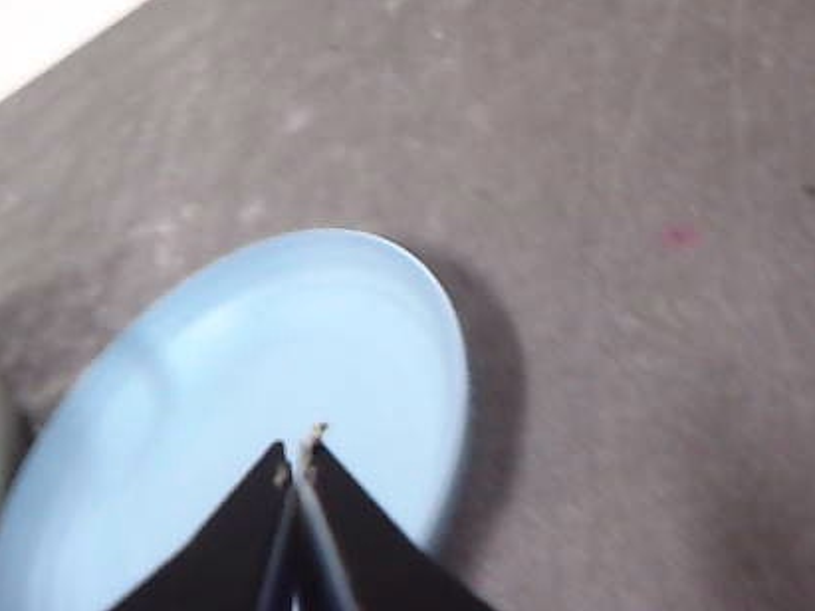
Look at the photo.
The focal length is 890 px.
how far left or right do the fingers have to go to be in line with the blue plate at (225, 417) 28 mm left.
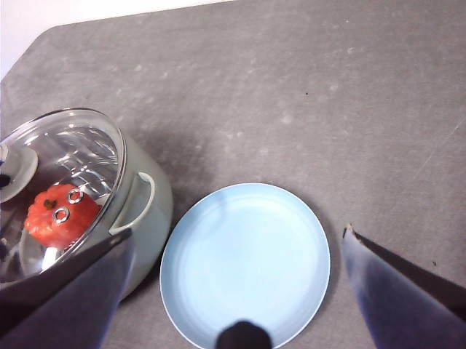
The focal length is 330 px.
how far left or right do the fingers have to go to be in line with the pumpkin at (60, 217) 206 mm left.
